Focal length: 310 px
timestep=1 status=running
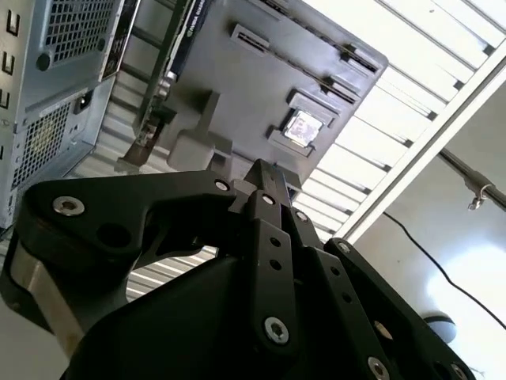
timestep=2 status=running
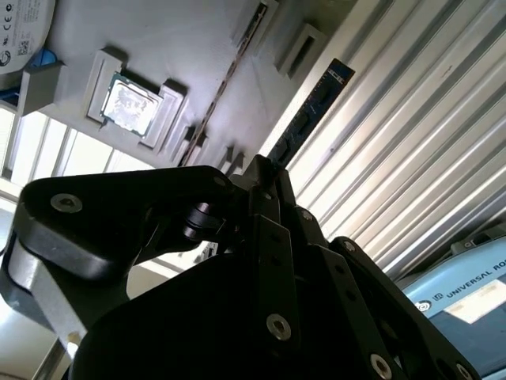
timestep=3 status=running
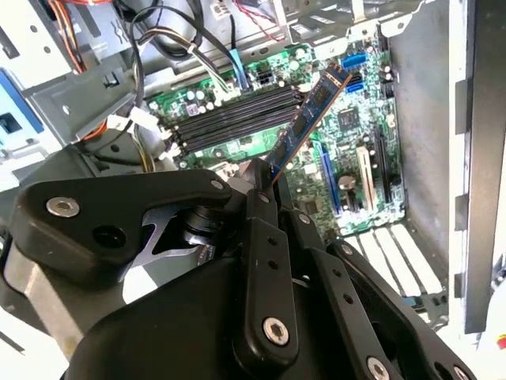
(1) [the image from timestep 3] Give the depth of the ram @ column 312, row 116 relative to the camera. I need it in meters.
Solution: about 0.136 meters
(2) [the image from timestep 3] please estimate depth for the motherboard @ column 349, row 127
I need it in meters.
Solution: about 0.337 meters
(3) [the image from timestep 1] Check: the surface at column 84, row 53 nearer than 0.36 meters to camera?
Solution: yes
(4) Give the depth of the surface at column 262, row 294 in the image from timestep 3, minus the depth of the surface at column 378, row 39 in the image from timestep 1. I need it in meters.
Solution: -0.247 meters
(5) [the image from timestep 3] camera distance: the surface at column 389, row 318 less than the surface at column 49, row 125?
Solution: yes
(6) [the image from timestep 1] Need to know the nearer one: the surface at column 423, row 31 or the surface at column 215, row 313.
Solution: the surface at column 215, row 313
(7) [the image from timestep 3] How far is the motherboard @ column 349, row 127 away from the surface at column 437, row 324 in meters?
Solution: about 0.210 meters
